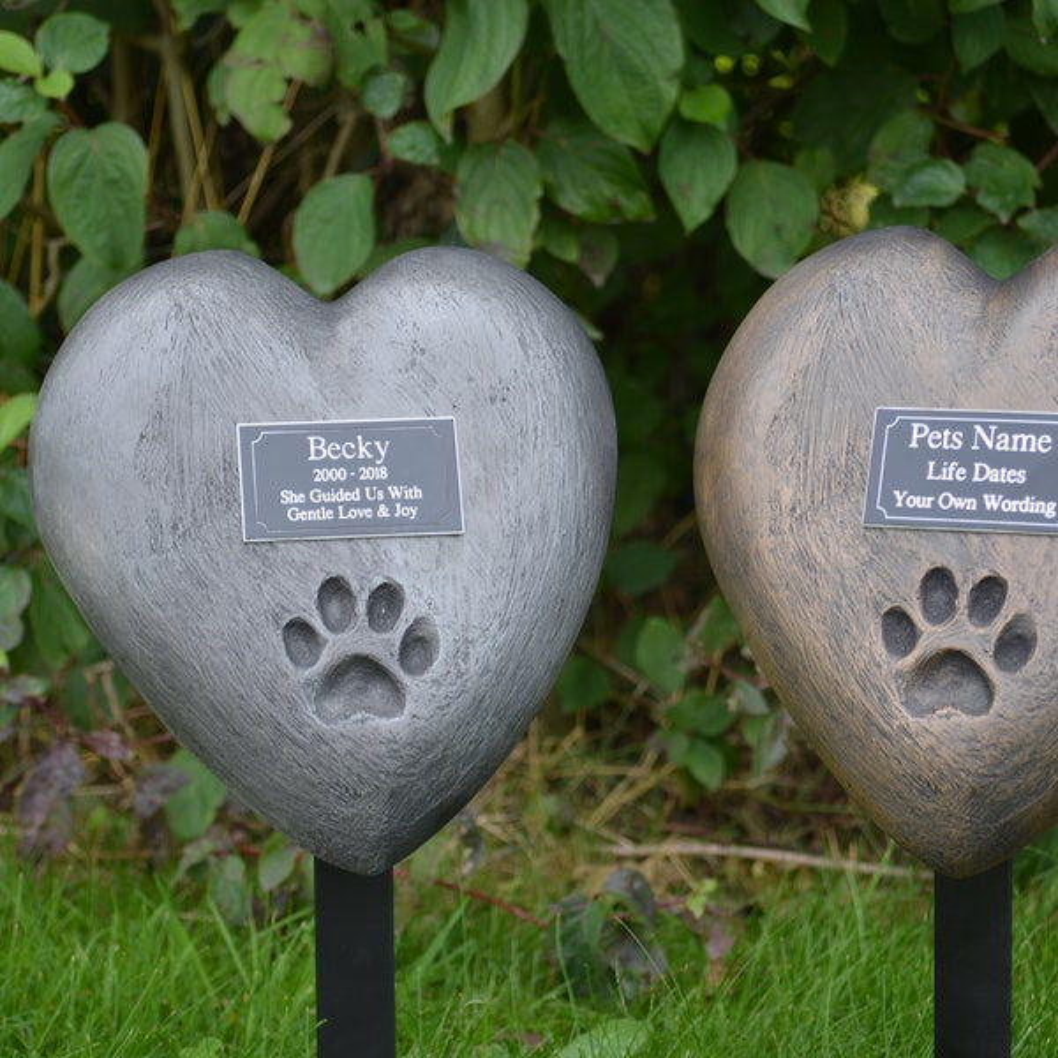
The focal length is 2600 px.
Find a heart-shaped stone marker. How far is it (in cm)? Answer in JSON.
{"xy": [337, 614], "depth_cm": 90.0}
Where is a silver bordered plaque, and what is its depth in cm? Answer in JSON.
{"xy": [350, 478], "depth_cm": 90.6}
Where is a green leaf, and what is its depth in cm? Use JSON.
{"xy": [101, 191], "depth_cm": 111.1}
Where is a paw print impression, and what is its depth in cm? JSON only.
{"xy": [358, 651], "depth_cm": 89.0}
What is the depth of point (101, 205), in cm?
111.3
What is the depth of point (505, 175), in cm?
113.1
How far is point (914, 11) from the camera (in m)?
1.186
